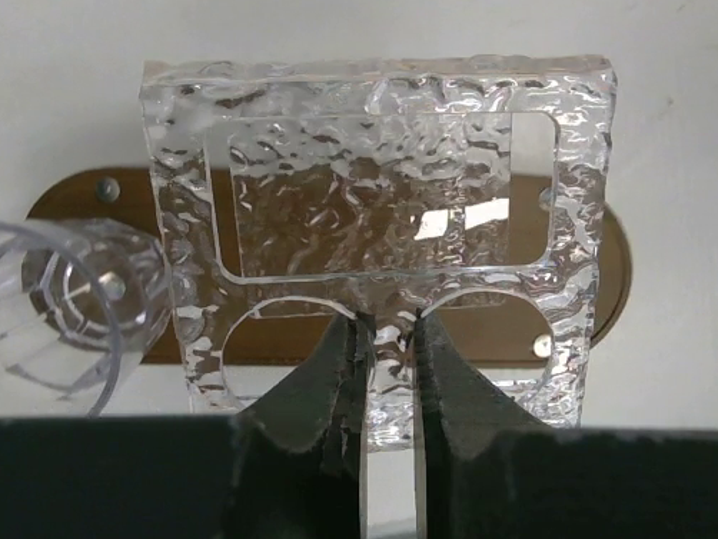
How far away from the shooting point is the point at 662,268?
30.4 cm

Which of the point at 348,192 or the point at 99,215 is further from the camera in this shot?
the point at 99,215

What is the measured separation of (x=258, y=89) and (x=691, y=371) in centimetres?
30.8

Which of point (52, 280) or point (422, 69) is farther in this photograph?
point (52, 280)

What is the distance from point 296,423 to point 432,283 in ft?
0.219

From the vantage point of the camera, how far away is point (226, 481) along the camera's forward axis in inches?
1.68

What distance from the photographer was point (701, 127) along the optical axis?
0.943ft

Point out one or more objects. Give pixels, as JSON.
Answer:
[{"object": "clear textured holder", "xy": [381, 190]}, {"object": "clear glass", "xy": [57, 312]}]

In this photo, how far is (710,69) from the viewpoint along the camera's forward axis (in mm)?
281

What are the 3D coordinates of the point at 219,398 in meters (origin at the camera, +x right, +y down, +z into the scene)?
(-0.036, 0.033, 0.147)

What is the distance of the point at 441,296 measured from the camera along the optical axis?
136 millimetres

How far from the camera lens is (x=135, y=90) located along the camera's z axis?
11.55 inches

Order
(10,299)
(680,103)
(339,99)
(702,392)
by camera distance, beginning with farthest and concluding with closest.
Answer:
(702,392)
(680,103)
(10,299)
(339,99)

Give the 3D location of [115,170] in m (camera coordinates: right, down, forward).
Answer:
(-0.118, -0.048, 0.277)

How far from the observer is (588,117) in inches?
4.66

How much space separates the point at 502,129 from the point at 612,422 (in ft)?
0.869

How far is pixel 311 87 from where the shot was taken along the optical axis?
11.8cm

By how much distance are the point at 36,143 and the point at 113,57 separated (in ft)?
0.202
